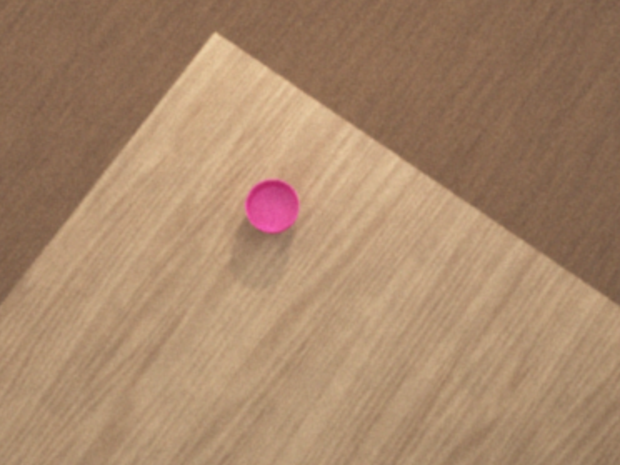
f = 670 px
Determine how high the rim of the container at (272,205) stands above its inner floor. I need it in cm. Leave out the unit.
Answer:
3.1
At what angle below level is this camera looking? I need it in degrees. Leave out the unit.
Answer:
78
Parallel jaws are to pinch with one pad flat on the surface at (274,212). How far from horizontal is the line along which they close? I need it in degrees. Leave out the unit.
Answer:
90
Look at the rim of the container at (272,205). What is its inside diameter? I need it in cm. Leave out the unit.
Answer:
8.1
